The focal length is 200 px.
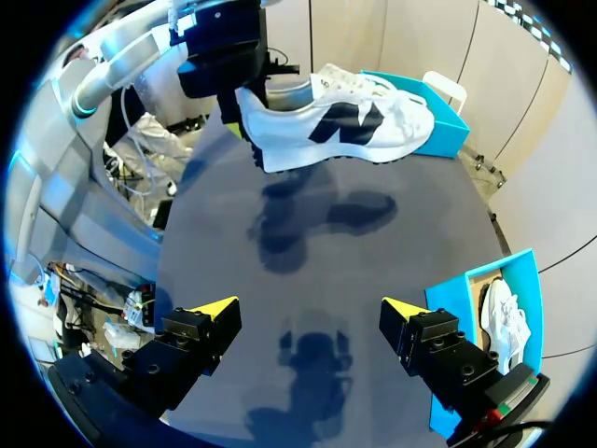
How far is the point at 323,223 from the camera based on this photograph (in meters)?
0.439

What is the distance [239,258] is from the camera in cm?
40.8

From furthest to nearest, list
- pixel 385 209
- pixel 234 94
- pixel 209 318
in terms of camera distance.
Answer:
1. pixel 385 209
2. pixel 234 94
3. pixel 209 318

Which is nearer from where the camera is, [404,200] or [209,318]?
[209,318]

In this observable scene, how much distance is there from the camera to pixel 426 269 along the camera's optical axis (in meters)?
0.384

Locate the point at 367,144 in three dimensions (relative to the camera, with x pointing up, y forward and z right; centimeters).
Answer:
(11.3, 23.5, 7.4)

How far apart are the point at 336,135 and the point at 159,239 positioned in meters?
0.900

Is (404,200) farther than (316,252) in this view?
Yes

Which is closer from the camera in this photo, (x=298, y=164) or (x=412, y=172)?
(x=298, y=164)

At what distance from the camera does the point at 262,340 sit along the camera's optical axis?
333 mm

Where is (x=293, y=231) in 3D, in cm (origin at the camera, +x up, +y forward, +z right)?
(-0.3, 43.3, -3.9)

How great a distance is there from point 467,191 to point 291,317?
63.2 centimetres

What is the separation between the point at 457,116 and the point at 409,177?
0.336 m

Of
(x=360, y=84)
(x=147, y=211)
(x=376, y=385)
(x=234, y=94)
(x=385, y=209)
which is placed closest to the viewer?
(x=234, y=94)

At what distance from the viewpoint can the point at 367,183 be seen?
1.596 ft

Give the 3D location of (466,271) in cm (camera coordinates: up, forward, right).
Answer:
(-10.5, 37.4, 39.4)

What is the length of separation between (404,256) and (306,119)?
0.346 metres

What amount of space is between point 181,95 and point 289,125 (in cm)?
248.7

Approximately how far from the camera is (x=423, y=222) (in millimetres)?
434

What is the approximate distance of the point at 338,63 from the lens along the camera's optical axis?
1269 mm

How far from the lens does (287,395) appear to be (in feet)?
0.921

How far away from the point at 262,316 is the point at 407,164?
0.556m

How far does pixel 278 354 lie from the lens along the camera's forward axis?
321 millimetres
